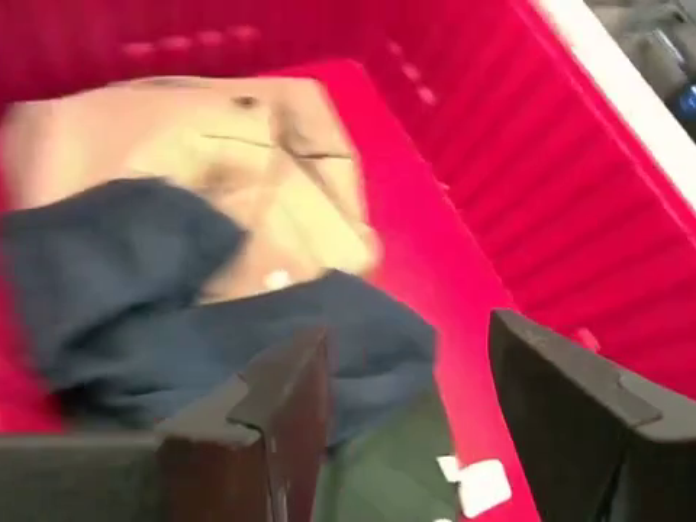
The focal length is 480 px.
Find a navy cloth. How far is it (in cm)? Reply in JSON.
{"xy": [112, 254], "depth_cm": 30.7}
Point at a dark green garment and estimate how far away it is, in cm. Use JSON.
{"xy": [383, 485], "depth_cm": 33.2}
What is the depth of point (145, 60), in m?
0.410
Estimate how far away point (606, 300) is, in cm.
39.3
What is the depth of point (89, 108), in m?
0.374
